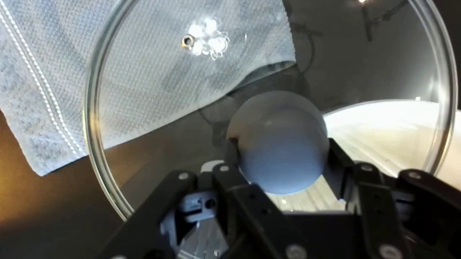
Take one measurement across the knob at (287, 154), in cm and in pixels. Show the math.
Physical span ≈ 6.3 cm
Opposite edges: (261, 93), (302, 190)
Span in pixels = sqrt((302 - 261)^2 + (190 - 93)^2) = 105 px
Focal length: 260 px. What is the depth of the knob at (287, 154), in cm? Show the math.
Depth = focal length * physical span / span in pixels = 260 * 6.3 / 105 = 15.6 cm
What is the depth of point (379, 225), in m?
0.081
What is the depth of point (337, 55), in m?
0.271
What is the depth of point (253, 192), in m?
0.099
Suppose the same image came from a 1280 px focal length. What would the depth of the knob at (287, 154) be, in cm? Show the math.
Depth = focal length * physical span / span in pixels = 1280 * 6.3 / 105 = 76.8 cm
